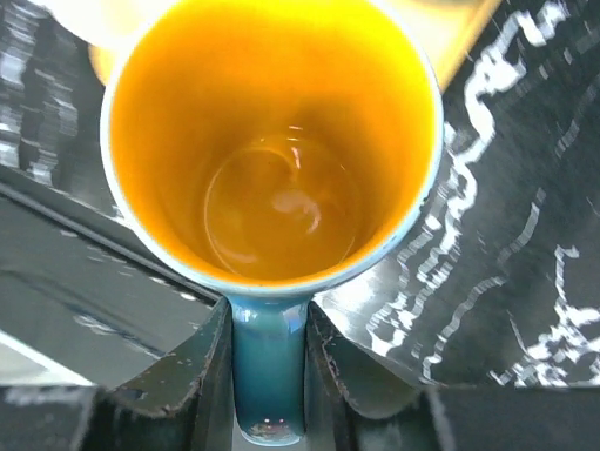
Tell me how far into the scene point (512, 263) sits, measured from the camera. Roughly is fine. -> roughly 31 cm
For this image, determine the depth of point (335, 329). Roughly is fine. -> roughly 11 cm
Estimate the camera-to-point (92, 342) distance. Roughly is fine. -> roughly 38 cm
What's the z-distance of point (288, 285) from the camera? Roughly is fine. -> roughly 9 cm
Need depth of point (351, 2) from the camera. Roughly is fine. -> roughly 11 cm
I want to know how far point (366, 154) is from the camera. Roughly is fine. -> roughly 14 cm
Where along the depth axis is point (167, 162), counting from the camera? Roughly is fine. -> roughly 13 cm
